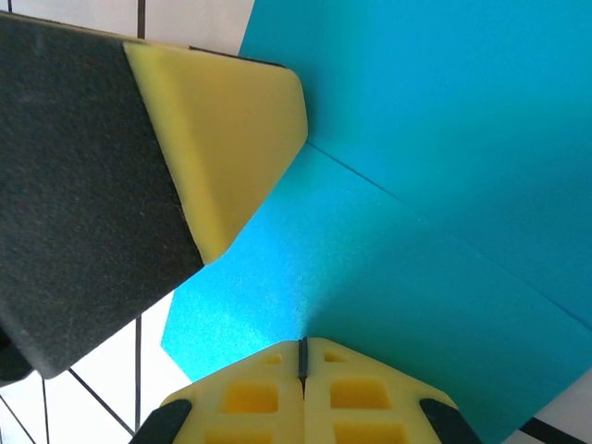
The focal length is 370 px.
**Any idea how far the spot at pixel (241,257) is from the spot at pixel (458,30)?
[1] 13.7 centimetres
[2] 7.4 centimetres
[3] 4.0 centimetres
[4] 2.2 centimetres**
2

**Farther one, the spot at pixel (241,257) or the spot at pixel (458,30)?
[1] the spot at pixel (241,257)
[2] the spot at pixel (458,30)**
1

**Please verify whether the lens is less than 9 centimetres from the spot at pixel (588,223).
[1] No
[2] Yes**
2

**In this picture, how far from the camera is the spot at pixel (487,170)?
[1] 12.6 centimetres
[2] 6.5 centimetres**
2

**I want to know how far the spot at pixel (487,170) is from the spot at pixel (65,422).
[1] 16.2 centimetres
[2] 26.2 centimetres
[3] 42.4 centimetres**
2

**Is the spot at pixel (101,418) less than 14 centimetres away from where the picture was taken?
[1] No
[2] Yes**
1

